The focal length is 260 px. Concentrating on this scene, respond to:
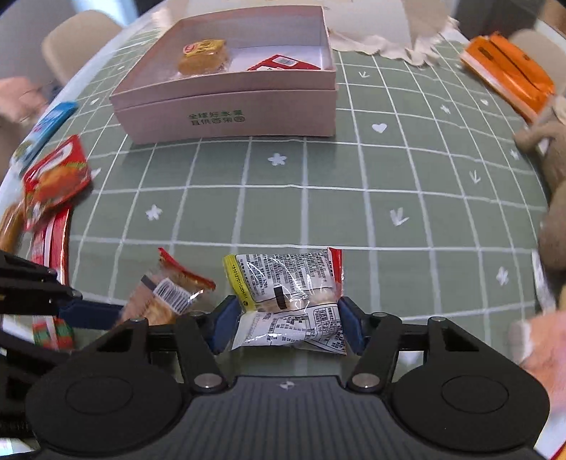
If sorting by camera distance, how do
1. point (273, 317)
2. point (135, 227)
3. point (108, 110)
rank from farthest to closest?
point (108, 110)
point (135, 227)
point (273, 317)

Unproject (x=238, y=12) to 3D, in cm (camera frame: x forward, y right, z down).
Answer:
(26.1, -5.9, -28.7)

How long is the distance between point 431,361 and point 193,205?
189 millimetres

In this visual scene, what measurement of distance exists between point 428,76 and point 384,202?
242mm

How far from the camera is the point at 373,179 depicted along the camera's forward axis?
0.205 m

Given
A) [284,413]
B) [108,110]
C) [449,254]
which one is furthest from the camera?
[108,110]

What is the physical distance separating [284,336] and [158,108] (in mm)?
203

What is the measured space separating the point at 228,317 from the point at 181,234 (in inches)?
3.88

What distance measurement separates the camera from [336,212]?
193mm

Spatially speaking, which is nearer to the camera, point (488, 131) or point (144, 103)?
point (144, 103)

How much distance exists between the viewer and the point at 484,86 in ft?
0.926

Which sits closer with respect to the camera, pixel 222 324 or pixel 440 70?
pixel 222 324

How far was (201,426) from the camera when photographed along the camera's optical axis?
0.038 meters

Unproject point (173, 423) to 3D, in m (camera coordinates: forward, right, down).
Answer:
(0.037, -0.021, 0.036)

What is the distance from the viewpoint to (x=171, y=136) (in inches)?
8.94

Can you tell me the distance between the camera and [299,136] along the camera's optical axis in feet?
0.748

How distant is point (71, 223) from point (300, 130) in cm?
23.6

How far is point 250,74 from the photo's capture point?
0.171 metres

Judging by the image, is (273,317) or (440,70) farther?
(440,70)

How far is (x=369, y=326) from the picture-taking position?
0.094 m

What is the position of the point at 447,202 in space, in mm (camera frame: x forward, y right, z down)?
(193, 137, -24)

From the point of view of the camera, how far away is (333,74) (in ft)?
0.552

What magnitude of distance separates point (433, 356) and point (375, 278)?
113 millimetres
